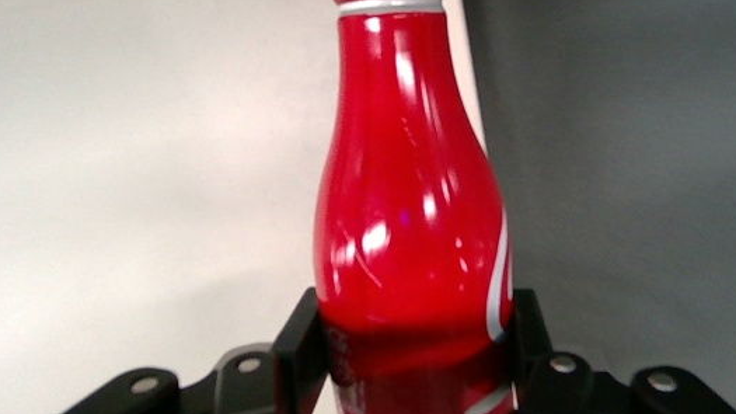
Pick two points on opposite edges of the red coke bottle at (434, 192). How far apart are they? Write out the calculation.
Real size ≈ 4.3 cm
Endpoints: (318, 195), (499, 191)
Size in the image = √((499 - 318)² + (195 - 191)²) = 181 px
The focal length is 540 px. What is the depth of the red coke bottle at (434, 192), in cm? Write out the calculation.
Depth = focal length · real size / size in the image = 540 · 4.3 / 181 = 12.8 cm
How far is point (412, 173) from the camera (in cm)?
11.9
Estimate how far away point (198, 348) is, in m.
0.24
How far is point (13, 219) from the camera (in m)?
0.23
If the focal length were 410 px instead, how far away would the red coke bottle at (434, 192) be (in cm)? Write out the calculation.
Depth = focal length · real size / size in the image = 410 · 4.3 / 181 = 9.7 cm
